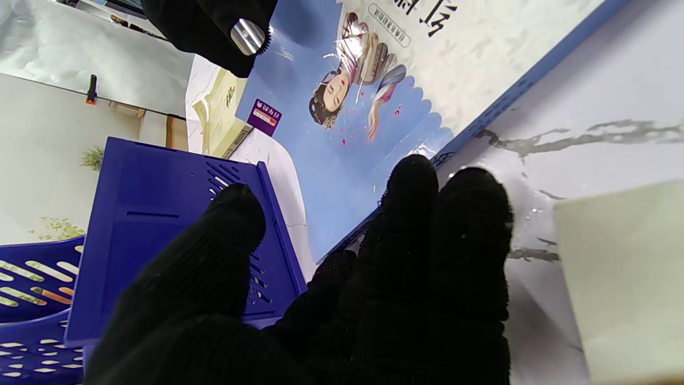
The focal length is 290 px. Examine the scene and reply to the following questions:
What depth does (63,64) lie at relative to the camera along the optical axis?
1.724 metres

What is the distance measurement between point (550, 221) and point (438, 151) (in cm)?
4.6

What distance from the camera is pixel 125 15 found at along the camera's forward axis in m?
1.251

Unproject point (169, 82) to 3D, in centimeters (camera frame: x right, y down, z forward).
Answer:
(-116.5, -87.0, 210.5)

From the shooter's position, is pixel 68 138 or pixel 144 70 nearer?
pixel 68 138

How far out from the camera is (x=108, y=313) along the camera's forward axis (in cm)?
14.3

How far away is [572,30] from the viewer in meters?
0.088

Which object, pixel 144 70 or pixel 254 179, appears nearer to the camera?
pixel 254 179

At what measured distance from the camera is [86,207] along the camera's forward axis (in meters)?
0.678

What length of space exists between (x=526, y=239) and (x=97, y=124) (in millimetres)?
1088

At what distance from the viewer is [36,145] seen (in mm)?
712

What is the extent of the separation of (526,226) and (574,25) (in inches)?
2.49

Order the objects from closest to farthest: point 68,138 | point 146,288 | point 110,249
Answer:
point 146,288 < point 110,249 < point 68,138

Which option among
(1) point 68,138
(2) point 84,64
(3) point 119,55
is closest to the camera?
(1) point 68,138

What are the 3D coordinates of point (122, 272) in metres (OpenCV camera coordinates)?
(-0.114, 0.039, 0.159)

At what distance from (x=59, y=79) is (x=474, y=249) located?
7.638ft

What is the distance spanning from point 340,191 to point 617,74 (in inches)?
4.82

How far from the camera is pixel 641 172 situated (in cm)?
7.6

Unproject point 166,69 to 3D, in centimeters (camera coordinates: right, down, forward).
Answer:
(-124.3, -100.7, 220.8)

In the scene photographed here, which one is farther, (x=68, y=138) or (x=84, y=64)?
(x=84, y=64)

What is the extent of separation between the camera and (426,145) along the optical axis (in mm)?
125

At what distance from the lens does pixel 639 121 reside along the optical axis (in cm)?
7.7

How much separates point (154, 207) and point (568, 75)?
0.747 ft
